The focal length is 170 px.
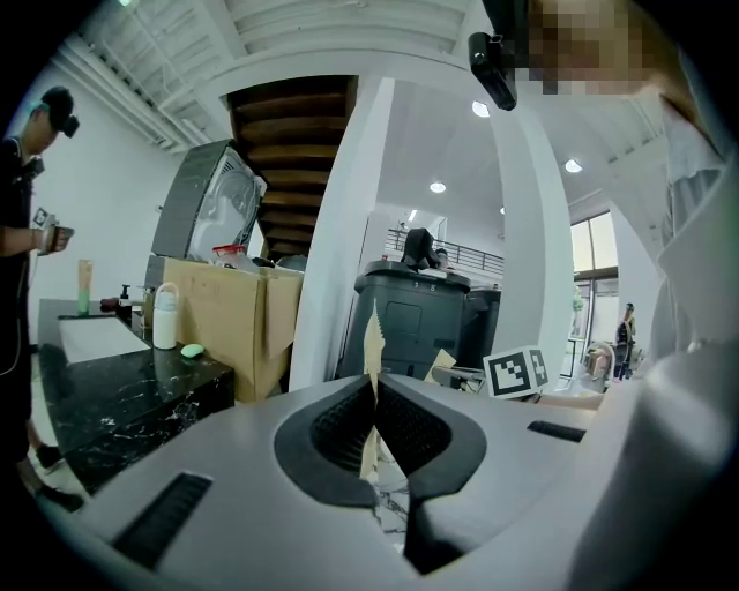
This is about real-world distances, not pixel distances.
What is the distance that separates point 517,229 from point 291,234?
8.560ft

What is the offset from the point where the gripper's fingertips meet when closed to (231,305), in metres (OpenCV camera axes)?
(-0.435, -0.010, 0.346)

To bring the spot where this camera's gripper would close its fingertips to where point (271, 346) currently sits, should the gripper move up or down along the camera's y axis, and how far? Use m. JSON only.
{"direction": "down", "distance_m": 0.123}

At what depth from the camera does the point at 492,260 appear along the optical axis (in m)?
6.52

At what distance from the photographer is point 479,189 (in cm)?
523.8

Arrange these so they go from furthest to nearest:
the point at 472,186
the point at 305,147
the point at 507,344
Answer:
1. the point at 472,186
2. the point at 305,147
3. the point at 507,344

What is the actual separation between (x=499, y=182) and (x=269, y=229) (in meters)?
7.11

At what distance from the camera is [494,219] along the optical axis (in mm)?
6014

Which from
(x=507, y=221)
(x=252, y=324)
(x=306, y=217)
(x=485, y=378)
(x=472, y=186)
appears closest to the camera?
(x=485, y=378)

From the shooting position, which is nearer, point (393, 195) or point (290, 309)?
point (290, 309)

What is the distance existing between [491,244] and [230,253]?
28.518 ft

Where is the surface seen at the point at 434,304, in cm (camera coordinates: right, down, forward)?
(29.8, 5.9, 77.4)

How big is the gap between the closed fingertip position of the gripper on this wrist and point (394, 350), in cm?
68.3

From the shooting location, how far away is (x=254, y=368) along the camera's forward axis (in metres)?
0.48

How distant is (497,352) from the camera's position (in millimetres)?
649

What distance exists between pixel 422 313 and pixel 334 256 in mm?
459

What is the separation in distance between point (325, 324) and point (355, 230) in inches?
28.61

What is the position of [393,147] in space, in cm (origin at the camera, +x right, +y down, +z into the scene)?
(72.6, -452.6, 453.3)

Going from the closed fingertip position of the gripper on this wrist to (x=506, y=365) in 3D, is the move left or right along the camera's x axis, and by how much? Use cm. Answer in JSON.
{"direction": "right", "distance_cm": 18.1}

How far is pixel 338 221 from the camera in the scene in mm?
693

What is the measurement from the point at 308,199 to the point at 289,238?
0.76 m

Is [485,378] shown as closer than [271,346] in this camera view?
Yes

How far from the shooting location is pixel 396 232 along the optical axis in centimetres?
656.5

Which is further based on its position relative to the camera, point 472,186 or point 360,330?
point 472,186

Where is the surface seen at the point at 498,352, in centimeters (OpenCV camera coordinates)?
(56.2, 27.0, 64.3)

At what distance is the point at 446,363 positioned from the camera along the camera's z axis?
319 millimetres

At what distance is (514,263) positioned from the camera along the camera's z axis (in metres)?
0.64
